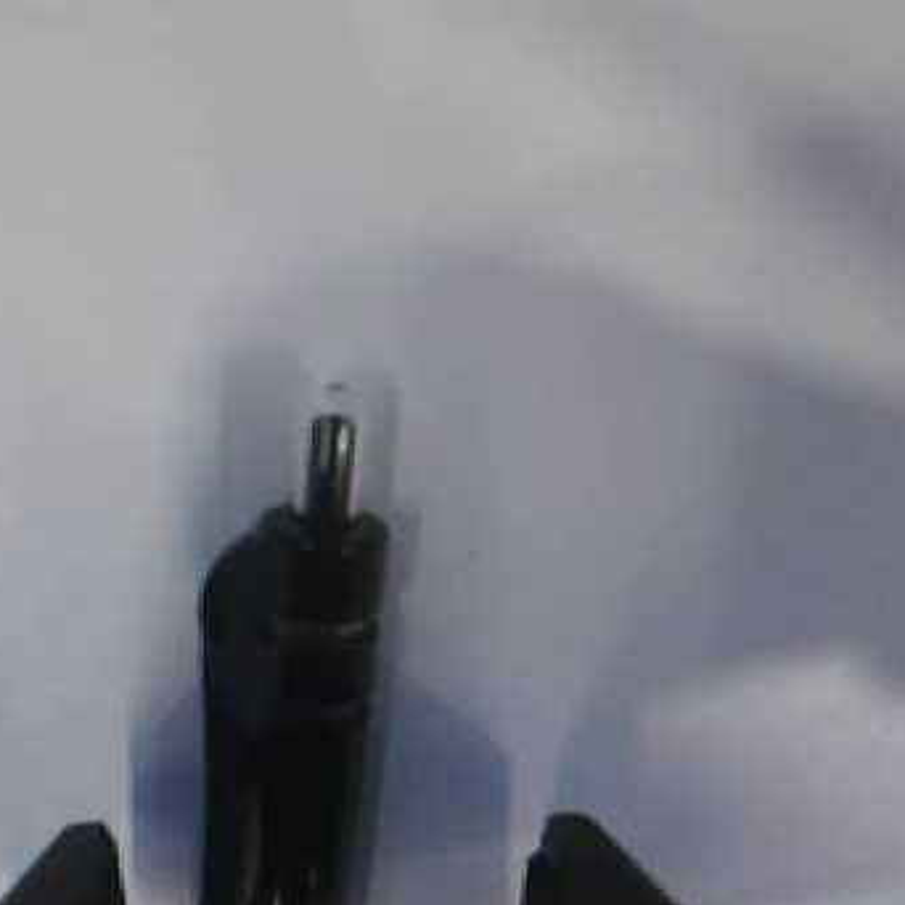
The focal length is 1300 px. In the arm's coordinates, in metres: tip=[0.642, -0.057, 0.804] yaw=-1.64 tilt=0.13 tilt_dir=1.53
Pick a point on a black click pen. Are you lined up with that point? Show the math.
Black click pen: at (295, 594)
Going straight down, the gripper lands at: (313, 858)
Gap right in the image ≈ -0.002 m
Gap up in the image ≈ 0.027 m
Image right, in the arm's axes = (cos(yaw), sin(yaw)) = (cos(-1.64), sin(-1.64)) = (-0.069, -0.998)
Image up, in the arm's axes = (-sin(yaw), cos(yaw)) = (0.998, -0.069)
Move = gap right × image right + gap up × image up = -0.002 × (-0.069, -0.998) + 0.027 × (0.998, -0.069) = (0.027, 0.000) m
Goal = tip + move = (0.642, -0.057) + (0.027, 0.000) = (0.669, -0.057) m
Length of the move = √(0.027² + 0.000²) = 0.027 m
Lined up (within 0.02 m)? 0.027 ≥ 0.02, so no
